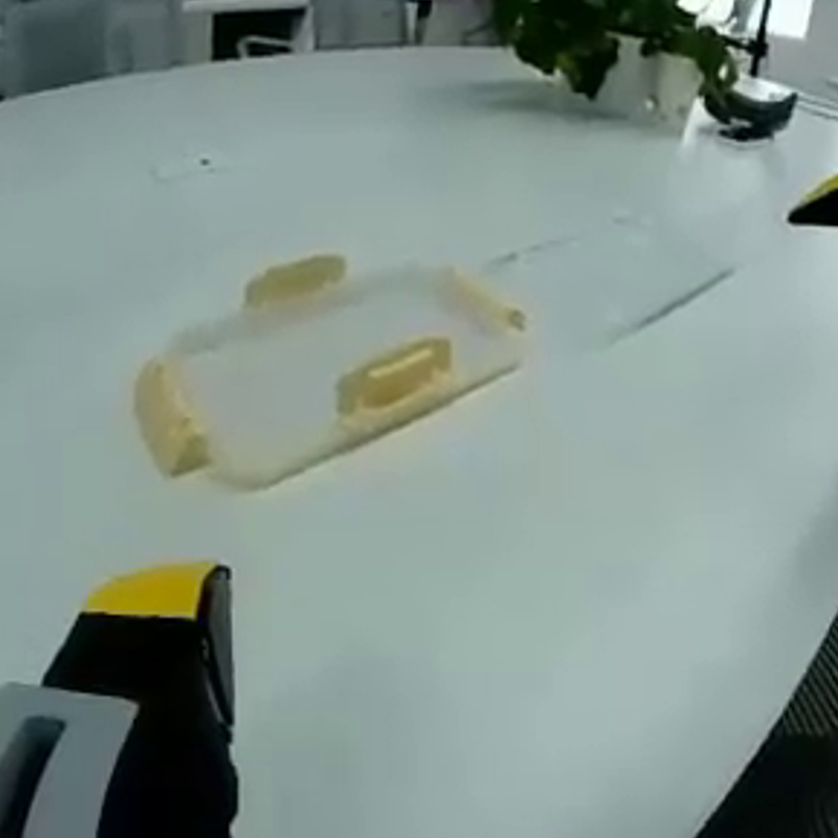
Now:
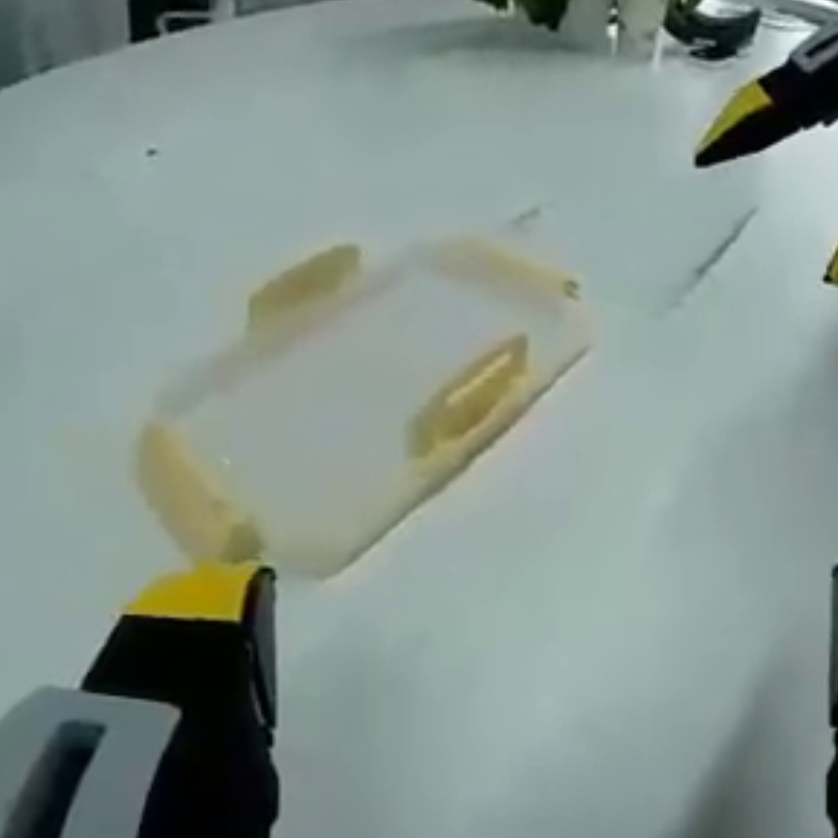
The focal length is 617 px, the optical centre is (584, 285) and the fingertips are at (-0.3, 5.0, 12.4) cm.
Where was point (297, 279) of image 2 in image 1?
[288, 276]
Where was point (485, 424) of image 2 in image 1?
[407, 403]
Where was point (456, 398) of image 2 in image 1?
[378, 374]
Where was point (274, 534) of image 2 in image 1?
[219, 452]
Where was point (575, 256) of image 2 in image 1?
[536, 293]
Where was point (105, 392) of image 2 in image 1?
[122, 336]
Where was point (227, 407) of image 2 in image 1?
[212, 360]
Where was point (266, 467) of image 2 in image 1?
[229, 406]
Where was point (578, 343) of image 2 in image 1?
[509, 359]
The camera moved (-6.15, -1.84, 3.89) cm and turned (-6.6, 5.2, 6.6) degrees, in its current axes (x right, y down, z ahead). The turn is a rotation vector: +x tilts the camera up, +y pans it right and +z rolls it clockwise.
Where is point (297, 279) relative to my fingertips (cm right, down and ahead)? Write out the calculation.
Same point in image 1: (288, 276)
Lens distortion: too large to triangulate
Estimated depth ≈ 25.4 cm
Right of the camera ≈ -12.8 cm
Down from the camera ≈ -0.2 cm
Offset = (right, down, depth) - fingertips = (-12.8, -0.2, 25.4) - (-0.3, 5.0, 12.4) = (-12.5, -5.2, 13.0) cm
Would the fingertips close on that exact spot? no
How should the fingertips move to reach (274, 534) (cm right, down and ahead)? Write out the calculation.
Same point in image 1: (219, 452)
Lens distortion: too large to triangulate
Estimated depth ≈ 17.2 cm
Right of the camera ≈ -10.2 cm
Down from the camera ≈ 8.2 cm
Offset = (right, down, depth) - fingertips = (-10.2, 8.2, 17.2) - (-0.3, 5.0, 12.4) = (-9.9, 3.2, 4.8) cm
Would the fingertips close on that exact spot? no
